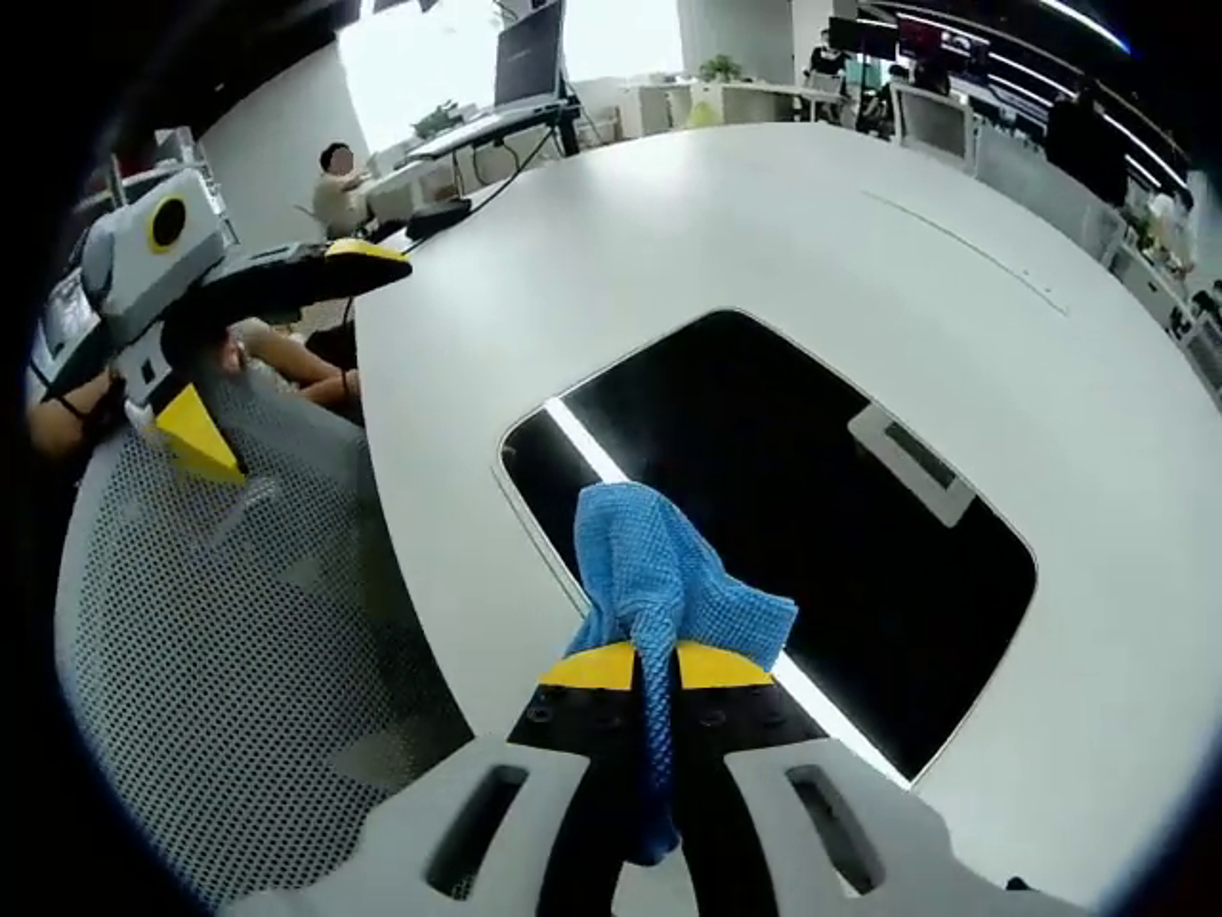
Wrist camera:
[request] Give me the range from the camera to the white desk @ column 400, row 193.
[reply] 60.0 inches
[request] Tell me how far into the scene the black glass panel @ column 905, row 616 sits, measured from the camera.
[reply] 4.6 inches
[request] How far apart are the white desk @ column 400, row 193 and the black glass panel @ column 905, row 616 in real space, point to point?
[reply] 97.2 inches
